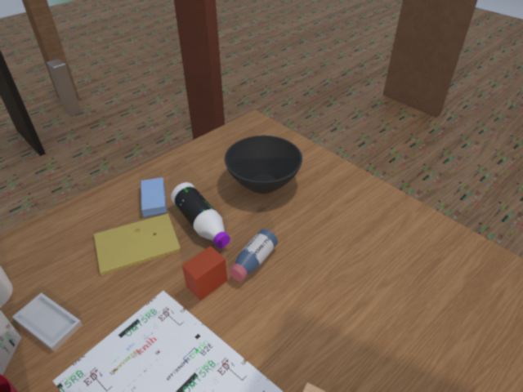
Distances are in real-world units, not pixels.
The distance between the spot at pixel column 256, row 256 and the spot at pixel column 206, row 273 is 100 millimeters.
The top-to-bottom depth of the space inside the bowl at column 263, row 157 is 73 millimeters.
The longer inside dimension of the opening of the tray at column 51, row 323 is 91 millimeters.
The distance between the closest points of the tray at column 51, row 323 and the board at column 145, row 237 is 86 millimeters.
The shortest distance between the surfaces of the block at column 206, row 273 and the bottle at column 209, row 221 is 31 millimeters.
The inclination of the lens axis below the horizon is 42°.
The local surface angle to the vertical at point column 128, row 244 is 90°.
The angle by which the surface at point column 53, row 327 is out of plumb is 90°.
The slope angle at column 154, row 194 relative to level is 0°.
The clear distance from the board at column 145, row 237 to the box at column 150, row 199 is 8 millimeters.
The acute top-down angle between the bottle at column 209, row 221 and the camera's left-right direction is 55°.
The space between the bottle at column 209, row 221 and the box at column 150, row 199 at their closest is 14 millimeters.
